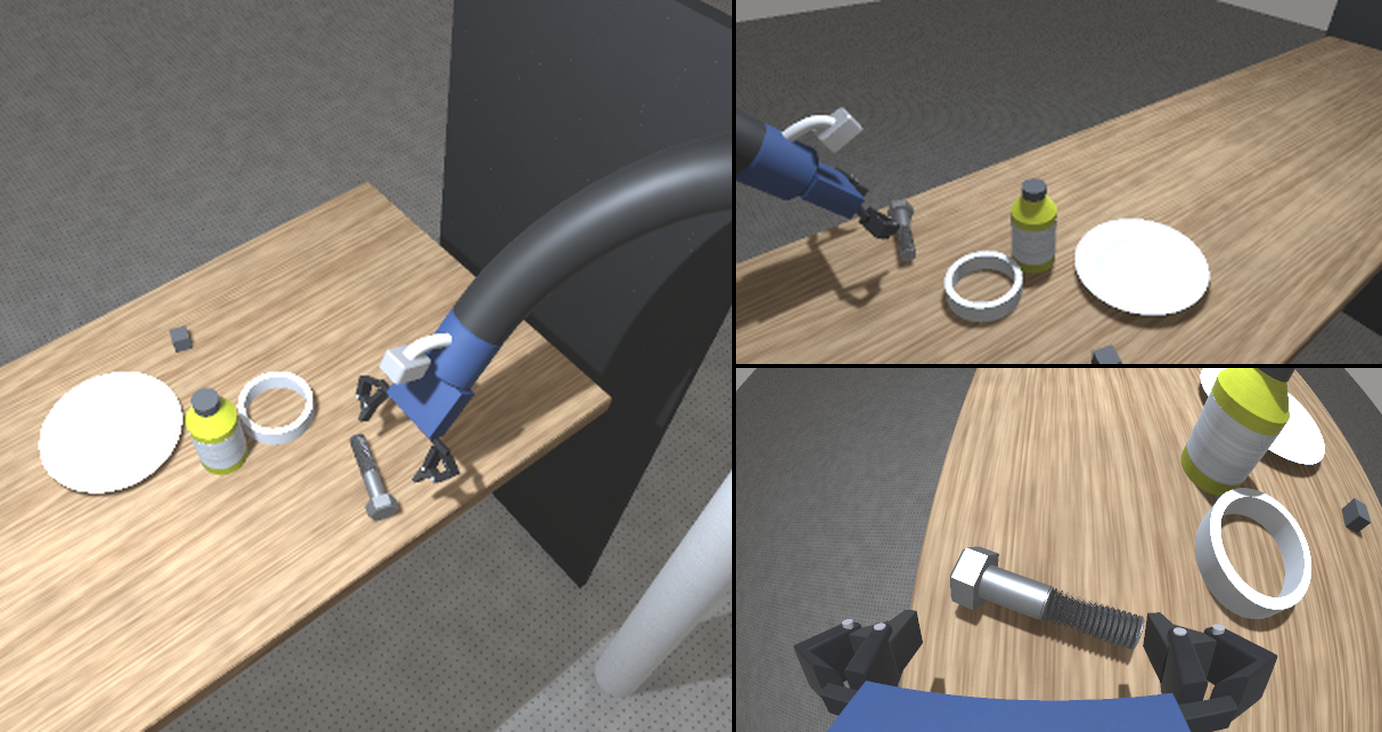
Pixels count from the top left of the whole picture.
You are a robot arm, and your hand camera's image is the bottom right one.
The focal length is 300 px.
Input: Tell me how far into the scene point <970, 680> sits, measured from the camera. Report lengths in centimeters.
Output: 15.6 cm
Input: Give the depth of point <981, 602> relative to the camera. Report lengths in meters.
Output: 0.169 m
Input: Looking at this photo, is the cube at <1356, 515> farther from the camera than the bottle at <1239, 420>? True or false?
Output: True
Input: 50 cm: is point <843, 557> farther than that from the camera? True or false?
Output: True
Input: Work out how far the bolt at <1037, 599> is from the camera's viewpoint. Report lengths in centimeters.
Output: 15.3 cm
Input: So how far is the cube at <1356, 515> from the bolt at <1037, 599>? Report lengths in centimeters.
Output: 31.5 cm
